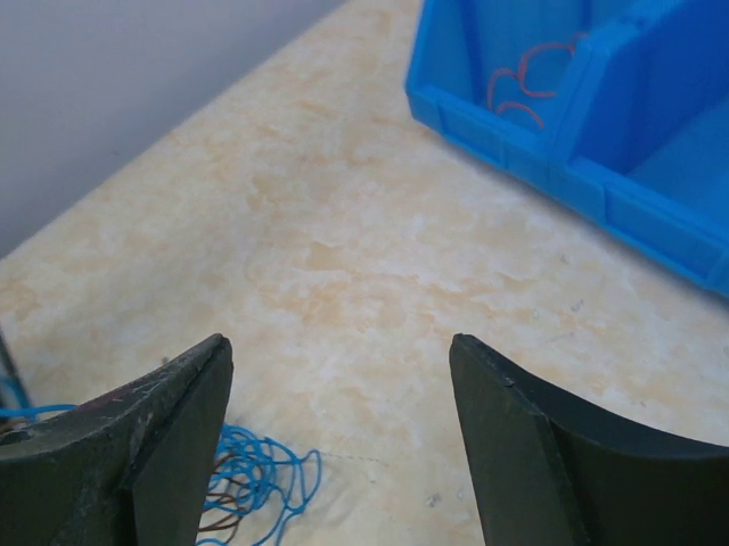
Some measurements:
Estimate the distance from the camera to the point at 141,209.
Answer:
50.7 cm
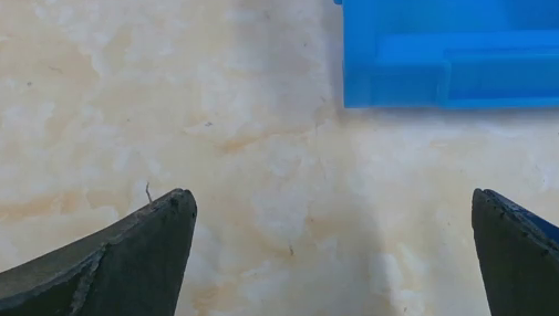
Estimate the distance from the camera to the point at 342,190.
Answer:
21.4 cm
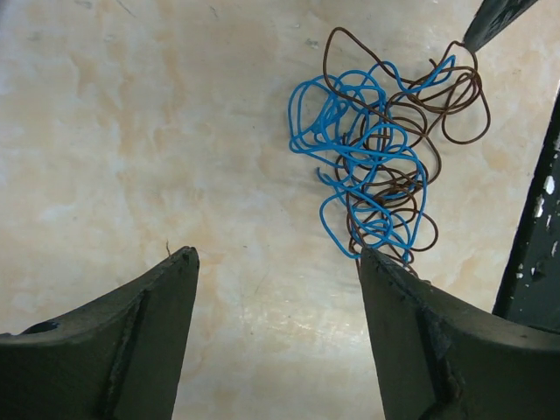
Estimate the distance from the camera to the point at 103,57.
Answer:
23.8 cm
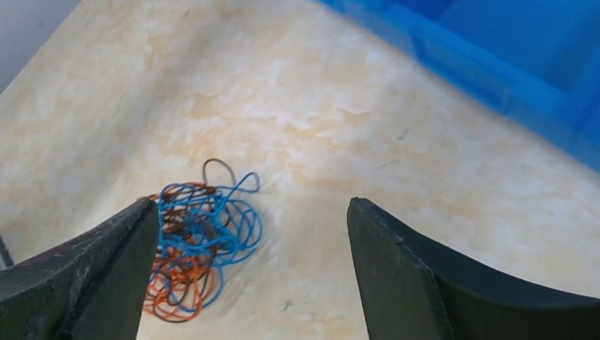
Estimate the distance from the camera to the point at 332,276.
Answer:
29.7 cm
